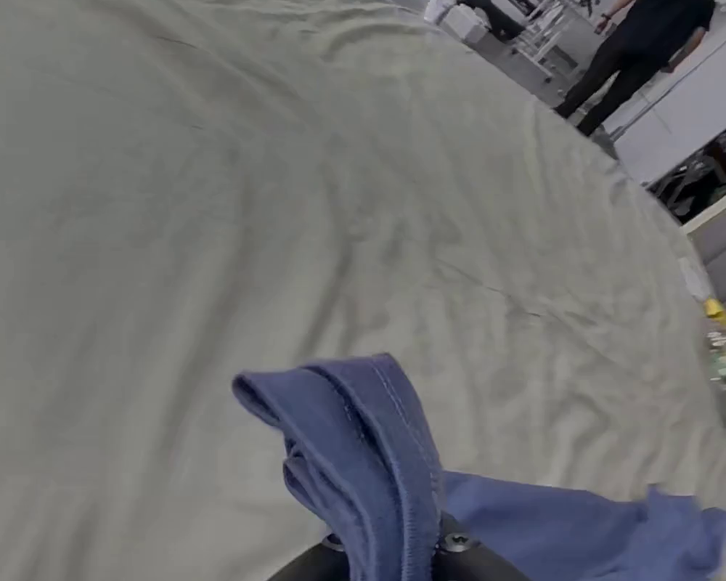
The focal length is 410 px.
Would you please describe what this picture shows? A gripper at the bottom edge holds up a folded piece of blue fabric with visible stitching, above a wrinkled greyish cloth with more blue fabric on it, while a person in dark clothes stands in the background.
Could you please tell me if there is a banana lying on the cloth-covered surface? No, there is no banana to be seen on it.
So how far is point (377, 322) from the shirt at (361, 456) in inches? 9.1 inches
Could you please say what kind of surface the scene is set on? It is a surface covered with a wrinkled, greyish-beige cloth.
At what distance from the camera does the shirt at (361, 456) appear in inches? 3.5 inches
